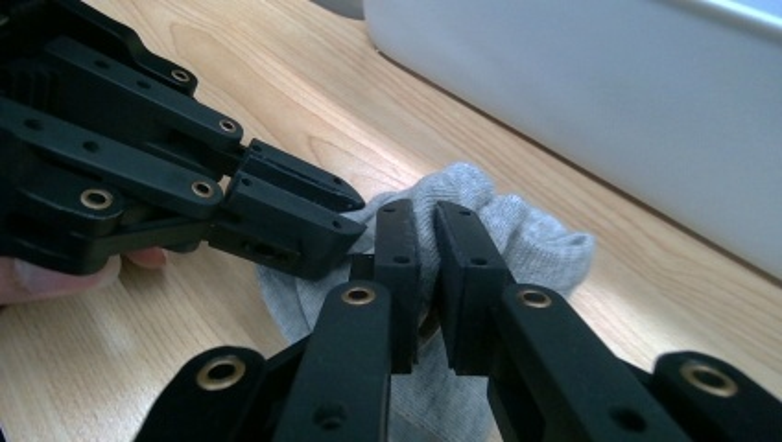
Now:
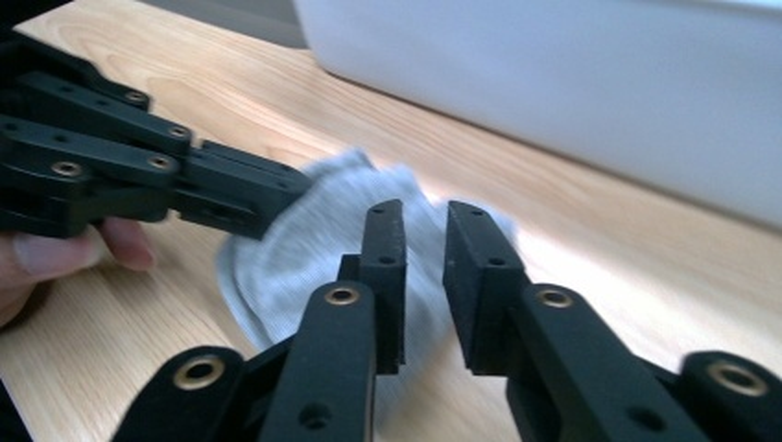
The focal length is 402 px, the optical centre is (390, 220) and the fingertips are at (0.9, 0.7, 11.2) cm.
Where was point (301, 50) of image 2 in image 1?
[352, 20]
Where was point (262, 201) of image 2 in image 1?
[312, 241]
